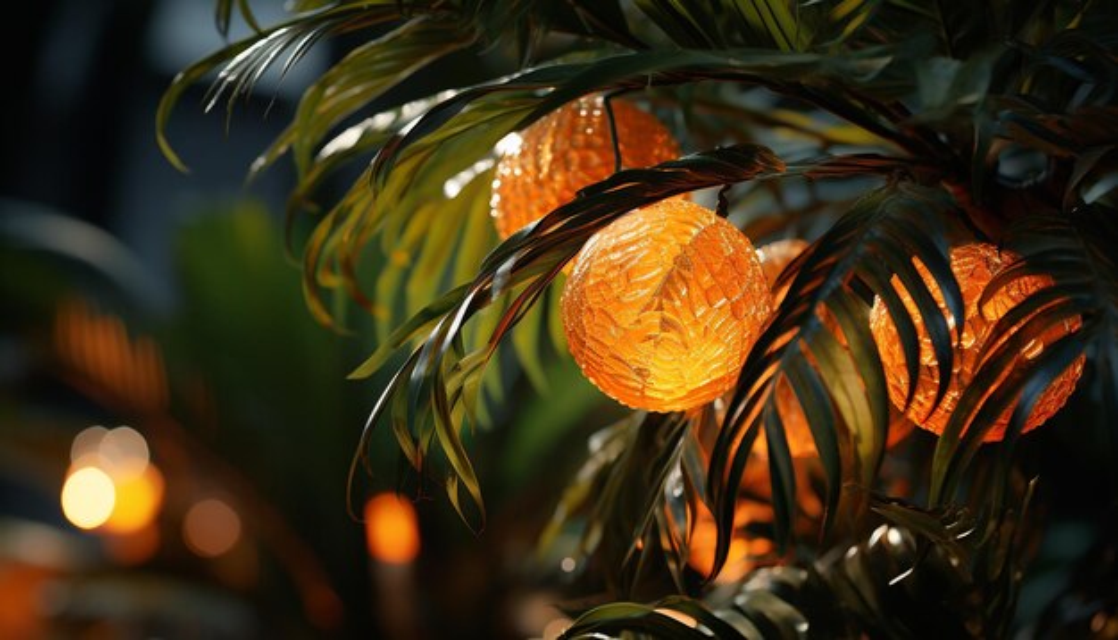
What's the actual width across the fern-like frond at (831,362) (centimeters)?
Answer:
~8.4 cm
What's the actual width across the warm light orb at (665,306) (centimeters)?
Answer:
~10.3 cm
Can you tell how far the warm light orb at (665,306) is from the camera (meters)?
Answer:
~0.985 m
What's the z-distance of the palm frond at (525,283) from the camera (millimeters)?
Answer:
~991 mm
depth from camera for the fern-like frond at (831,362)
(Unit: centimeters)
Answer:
~89.8 cm
